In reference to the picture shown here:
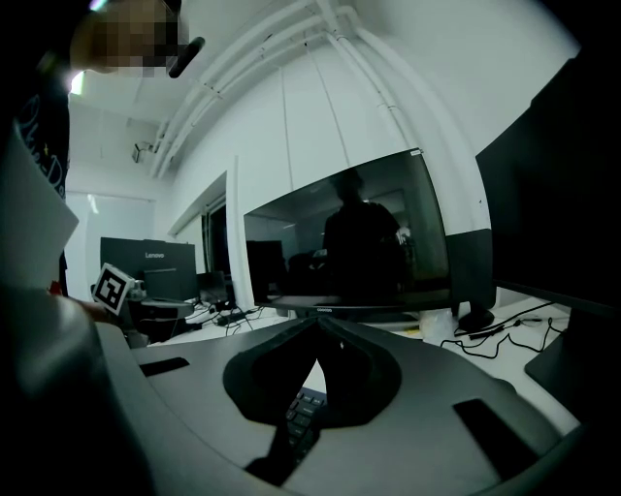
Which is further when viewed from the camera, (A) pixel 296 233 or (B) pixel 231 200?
(B) pixel 231 200

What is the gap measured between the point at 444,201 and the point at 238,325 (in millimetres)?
961

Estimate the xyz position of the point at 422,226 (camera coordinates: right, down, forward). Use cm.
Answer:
(22.1, -4.2, 26.9)

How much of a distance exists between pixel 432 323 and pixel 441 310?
0.120 ft

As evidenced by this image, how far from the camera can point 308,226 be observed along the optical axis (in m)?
0.403

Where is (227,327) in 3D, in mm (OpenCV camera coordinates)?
(-391, 356, 529)

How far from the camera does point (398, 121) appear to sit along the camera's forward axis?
41.1 centimetres

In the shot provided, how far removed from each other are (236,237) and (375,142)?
3.103 feet

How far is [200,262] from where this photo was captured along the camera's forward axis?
1477 mm

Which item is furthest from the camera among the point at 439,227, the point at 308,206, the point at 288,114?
the point at 288,114

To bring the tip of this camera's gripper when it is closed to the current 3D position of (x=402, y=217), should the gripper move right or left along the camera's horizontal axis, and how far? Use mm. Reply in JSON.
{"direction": "right", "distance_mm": 190}

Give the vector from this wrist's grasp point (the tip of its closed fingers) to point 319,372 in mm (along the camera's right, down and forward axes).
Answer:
(11, 230, 161)

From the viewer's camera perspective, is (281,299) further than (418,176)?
Yes

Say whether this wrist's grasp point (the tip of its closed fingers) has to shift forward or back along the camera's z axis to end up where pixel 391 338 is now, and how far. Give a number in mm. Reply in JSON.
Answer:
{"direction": "back", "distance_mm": 42}

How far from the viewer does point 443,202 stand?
0.414 m

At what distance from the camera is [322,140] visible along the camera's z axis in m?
0.645

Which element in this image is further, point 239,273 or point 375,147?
point 239,273

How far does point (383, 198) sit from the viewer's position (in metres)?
0.307

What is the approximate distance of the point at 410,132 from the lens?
1.351 ft

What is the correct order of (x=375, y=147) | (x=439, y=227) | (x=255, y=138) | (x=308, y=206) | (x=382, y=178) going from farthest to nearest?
1. (x=255, y=138)
2. (x=375, y=147)
3. (x=308, y=206)
4. (x=382, y=178)
5. (x=439, y=227)

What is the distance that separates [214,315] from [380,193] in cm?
91.8

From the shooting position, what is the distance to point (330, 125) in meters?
0.626

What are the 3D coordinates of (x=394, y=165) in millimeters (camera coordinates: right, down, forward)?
(177, -188, 292)

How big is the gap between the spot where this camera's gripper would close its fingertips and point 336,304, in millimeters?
282

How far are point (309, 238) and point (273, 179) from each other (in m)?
0.569

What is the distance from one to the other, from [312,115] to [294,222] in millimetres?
717

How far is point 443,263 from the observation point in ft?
0.814
